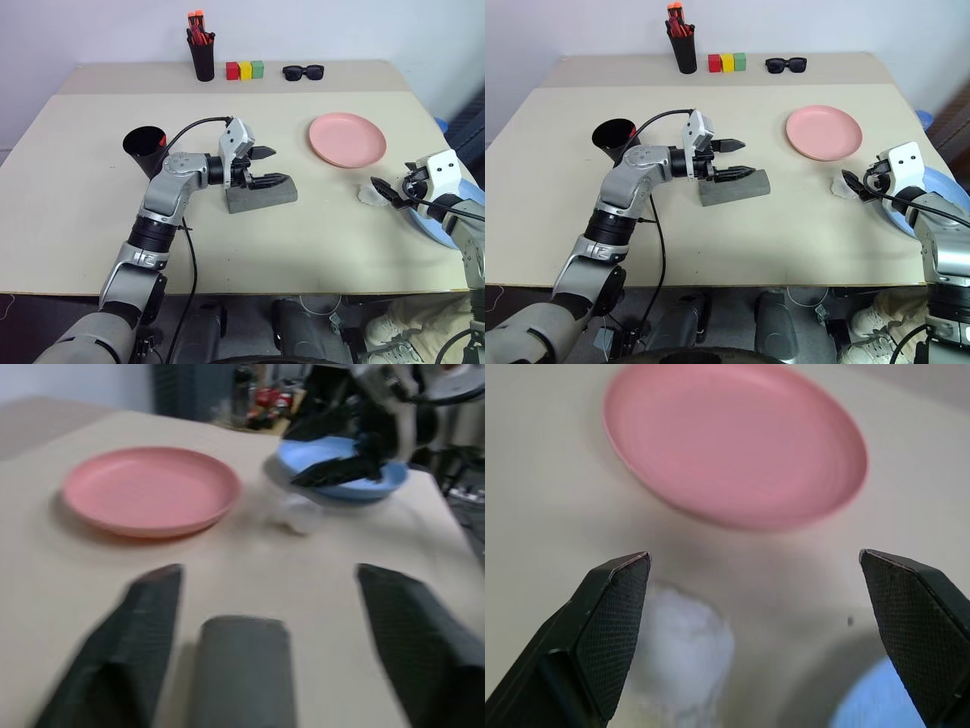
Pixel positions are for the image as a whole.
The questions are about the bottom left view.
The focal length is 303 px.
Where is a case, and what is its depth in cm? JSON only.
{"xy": [242, 667], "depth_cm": 17.8}
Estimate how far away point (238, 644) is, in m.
0.190
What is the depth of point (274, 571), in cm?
28.6
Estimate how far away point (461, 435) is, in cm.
29.0
